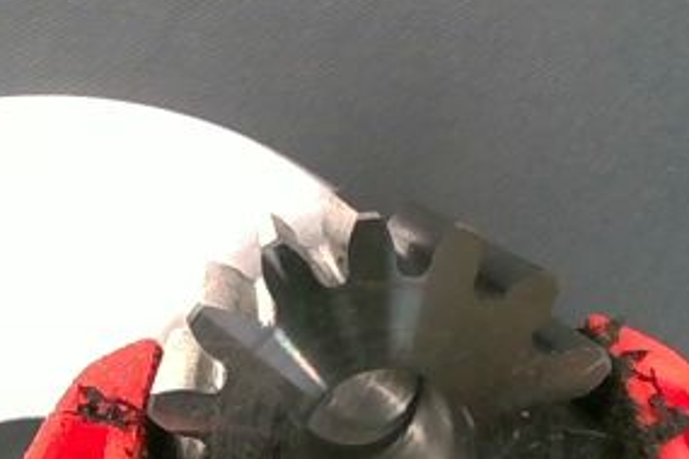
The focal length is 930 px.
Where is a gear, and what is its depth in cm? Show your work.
Pixel: (390, 448)
Endpoints: (173, 456), (611, 443)
Span in pixels = √((611 − 173)² + (456 − 443)²) = 438 px
Actual span ≈ 3.9 cm
Distance from the camera = focal length × actual span / span in pixels = 930 × 3.9 / 438 = 8.3 cm
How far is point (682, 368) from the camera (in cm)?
8.3
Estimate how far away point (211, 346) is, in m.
0.08
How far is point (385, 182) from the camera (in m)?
0.15
